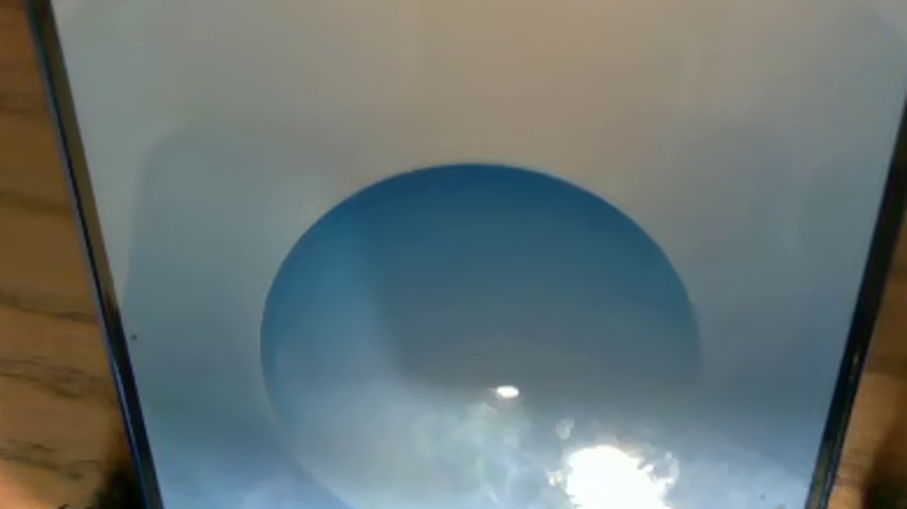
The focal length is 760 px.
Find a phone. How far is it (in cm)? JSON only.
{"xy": [491, 101], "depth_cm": 6.3}
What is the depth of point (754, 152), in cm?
6.5
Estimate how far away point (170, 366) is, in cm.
7.6
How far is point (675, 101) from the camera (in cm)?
6.3
